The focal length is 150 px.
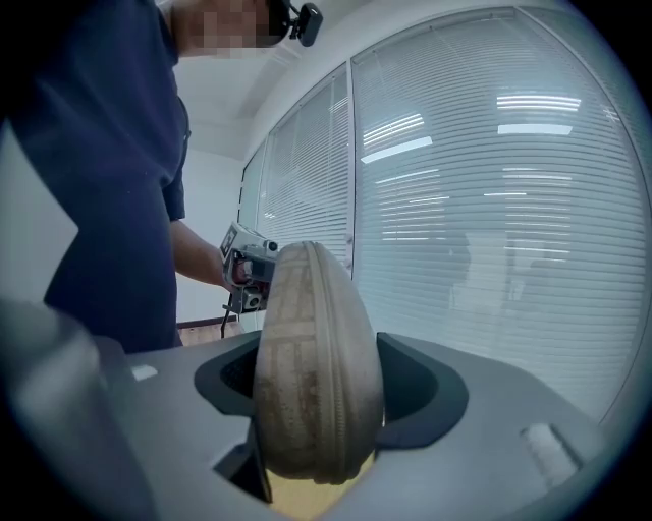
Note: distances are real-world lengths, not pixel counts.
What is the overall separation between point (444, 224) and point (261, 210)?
1.43 metres

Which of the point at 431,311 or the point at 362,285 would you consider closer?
the point at 431,311

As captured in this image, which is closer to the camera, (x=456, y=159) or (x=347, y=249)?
(x=456, y=159)

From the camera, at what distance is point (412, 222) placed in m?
0.43

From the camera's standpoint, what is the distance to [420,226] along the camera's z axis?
1.355 ft

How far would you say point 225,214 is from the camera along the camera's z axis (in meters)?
1.96

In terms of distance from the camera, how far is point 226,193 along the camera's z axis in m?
1.91

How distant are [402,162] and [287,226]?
75.1 centimetres

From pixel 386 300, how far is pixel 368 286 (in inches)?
3.40

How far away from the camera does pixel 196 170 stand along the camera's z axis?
1.60 m

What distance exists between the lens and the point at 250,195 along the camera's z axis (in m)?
1.65

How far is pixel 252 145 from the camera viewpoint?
1769mm

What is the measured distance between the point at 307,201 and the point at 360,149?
389 millimetres

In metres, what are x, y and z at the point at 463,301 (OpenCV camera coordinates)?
(0.366, 0.115, 0.327)

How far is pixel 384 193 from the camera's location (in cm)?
49.1

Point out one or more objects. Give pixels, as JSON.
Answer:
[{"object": "case", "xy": [316, 365]}]

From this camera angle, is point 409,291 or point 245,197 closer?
point 409,291

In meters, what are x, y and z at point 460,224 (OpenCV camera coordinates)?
(0.356, -0.092, 0.328)
